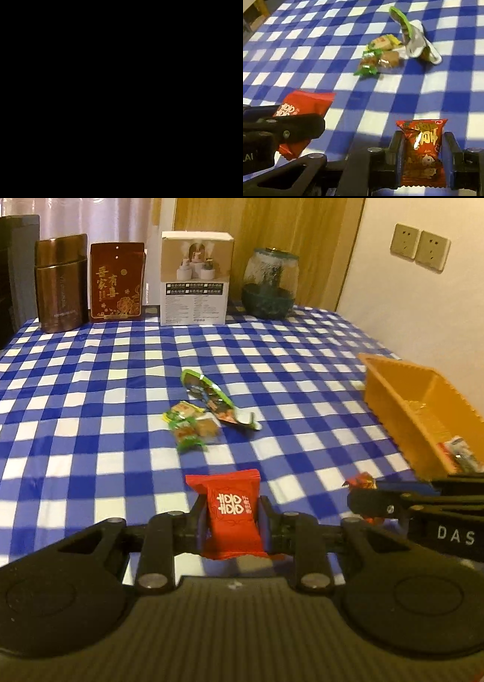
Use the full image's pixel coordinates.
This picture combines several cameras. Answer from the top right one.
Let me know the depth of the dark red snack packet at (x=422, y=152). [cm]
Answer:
13.0 centimetres
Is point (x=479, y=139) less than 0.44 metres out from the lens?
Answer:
yes
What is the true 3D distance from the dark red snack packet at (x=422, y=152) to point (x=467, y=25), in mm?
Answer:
253 millimetres
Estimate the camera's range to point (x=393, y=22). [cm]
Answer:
39.2 centimetres
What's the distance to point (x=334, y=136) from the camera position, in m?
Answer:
0.281 metres
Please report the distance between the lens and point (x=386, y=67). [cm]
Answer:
32.5 centimetres
